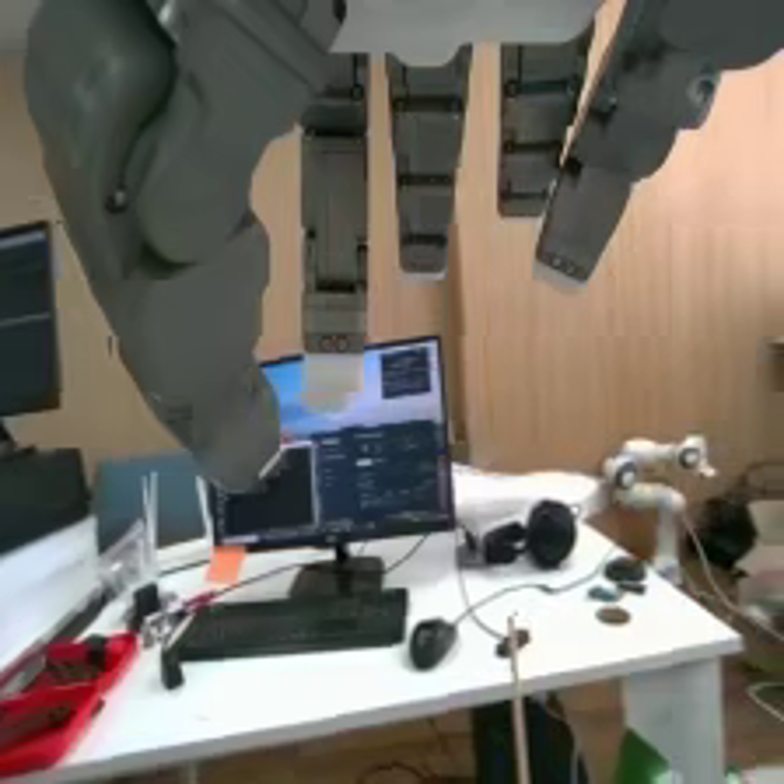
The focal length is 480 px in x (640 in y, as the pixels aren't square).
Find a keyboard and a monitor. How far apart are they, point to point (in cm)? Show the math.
Keyboard: pixel (323, 624), depth ≈ 89.0 cm
Monitor: pixel (29, 323), depth ≈ 106.1 cm
Difference across the image ≈ 81.3 cm
Depth difference = 106.1 - 89.0 = 17.1 cm
Total distance = √(difference across the image² + depth difference²) = √(81.3² + 17.1²) = 83.1 cm
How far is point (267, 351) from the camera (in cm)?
279.5
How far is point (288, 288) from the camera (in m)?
2.793
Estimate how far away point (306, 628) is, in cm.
88.6
